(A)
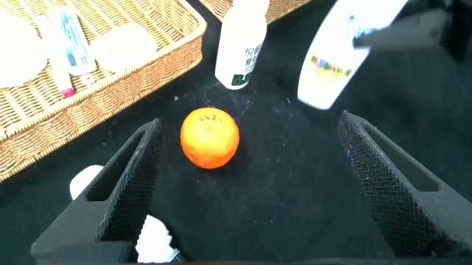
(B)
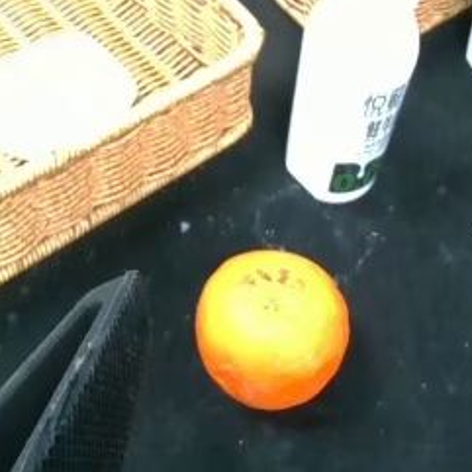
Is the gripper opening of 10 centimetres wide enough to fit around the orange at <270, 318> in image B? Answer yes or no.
yes
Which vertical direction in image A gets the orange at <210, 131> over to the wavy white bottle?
up
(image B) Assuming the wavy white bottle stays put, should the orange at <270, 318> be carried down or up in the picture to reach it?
up
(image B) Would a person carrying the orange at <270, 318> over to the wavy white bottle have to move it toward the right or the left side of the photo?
right
